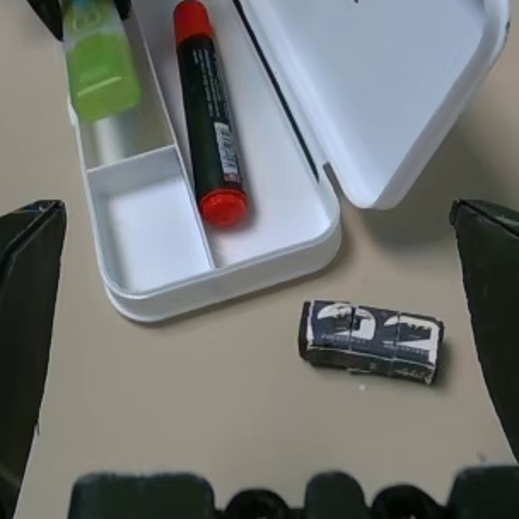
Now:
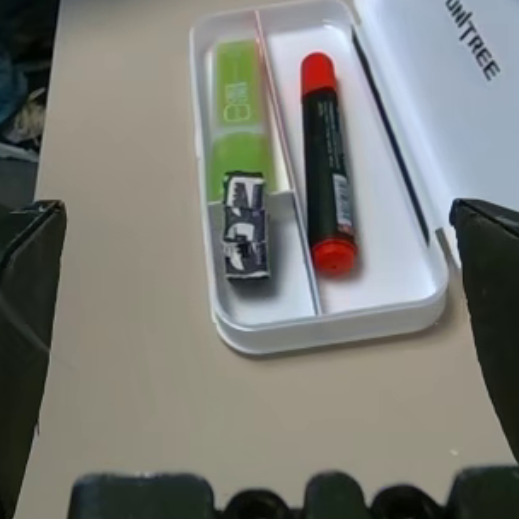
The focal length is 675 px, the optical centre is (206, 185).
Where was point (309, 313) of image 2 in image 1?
[204, 269]
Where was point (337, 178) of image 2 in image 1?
[218, 126]
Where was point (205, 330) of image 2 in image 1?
[99, 302]
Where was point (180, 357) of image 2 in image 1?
[74, 338]
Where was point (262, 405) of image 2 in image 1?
[164, 373]
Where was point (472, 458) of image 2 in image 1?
[382, 391]
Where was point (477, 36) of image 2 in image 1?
out of view
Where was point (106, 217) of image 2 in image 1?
out of view
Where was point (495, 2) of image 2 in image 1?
out of view
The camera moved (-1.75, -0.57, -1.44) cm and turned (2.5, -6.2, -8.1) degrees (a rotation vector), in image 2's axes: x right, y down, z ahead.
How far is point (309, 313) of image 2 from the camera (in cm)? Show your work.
Same point in image 1: (204, 269)
Lens distortion: small
Without the rotation = (204, 269) rotated by (-2.5, 6.2, 8.1) degrees = (263, 304)
Disparity in x = 263 − 309 = -46 px
Pixels from centre = 263 − 206 = 57 px
Depth = (focal length × move right − pixels from centre × move ahead) ÷ disparity = (675 × (-1.75) − 57 × (-1.44)) ÷ (-46) = (-1181.25 − (-82.08)) ÷ (-46) = -1099.17 ÷ (-46) = 23.9 cm
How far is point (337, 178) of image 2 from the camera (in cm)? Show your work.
Same point in image 1: (218, 126)
Lens distortion: small
Without the rotation = (218, 126) rotated by (-2.5, 6.2, 8.1) degrees = (297, 163)
Disparity in x = 297 − 337 = -40 px
Pixels from centre = 297 − 206 = 91 px
Depth = (focal length × move right − pixels from centre × move ahead) ÷ disparity = (675 × (-1.75) − 91 × (-1.44)) ÷ (-40) = (-1181.25 − (-131.04)) ÷ (-40) = -1050.21 ÷ (-40) = 26.3 cm
